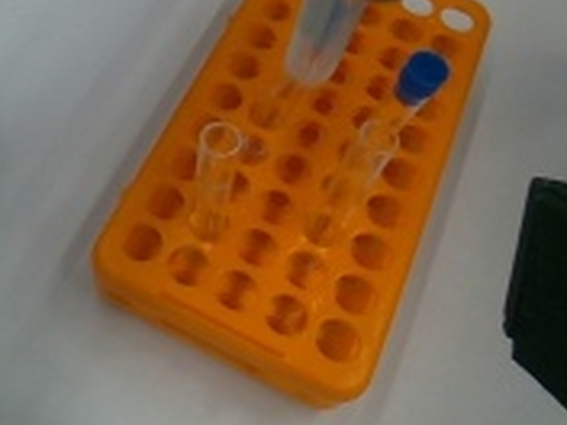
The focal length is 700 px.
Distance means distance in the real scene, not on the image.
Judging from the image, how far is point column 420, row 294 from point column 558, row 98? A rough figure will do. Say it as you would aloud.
Six inches.
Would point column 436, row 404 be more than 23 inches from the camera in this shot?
No.
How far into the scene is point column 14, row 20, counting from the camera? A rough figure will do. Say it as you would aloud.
Sixteen inches.
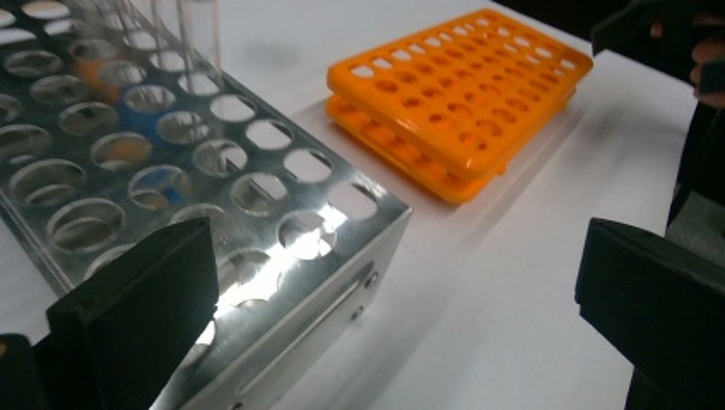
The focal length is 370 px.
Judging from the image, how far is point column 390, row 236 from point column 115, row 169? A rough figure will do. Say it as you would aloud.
Four inches.
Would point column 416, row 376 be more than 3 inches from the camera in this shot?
Yes.
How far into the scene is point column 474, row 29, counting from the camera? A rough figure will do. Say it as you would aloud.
Thirteen inches.
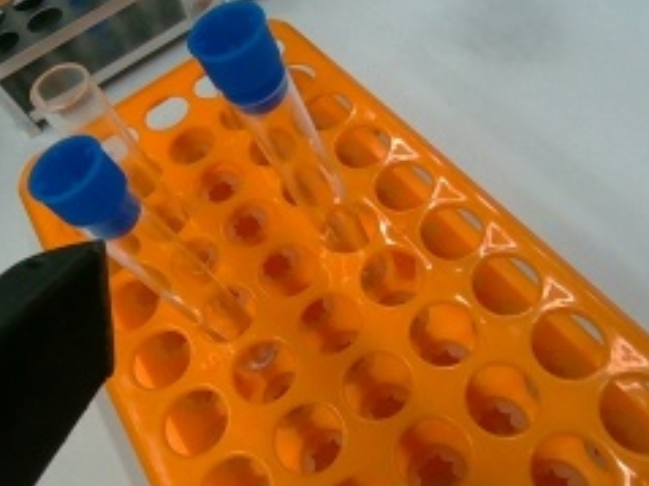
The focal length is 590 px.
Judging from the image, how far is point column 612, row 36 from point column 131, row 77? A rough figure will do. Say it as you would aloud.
Ten inches.
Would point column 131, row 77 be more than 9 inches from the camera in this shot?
Yes.
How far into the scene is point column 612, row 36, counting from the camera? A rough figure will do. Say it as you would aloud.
Ten inches.
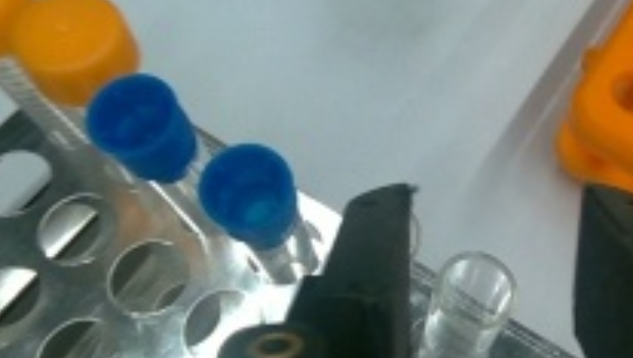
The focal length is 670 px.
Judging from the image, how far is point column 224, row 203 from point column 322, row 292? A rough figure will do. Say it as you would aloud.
Two inches.
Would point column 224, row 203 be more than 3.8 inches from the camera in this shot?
Yes.
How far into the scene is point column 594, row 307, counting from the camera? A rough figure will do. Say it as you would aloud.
Four inches.
